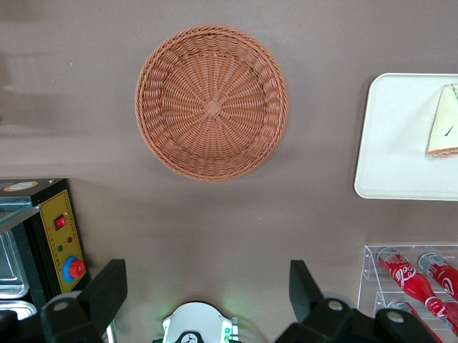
> In a vertically flipped version of this photo, is the tray at pixel (395, 169) on the right or left?
right
> In which direction, right or left, would the triangular white-bread sandwich travel across the frame if it were brought toward the middle?
left
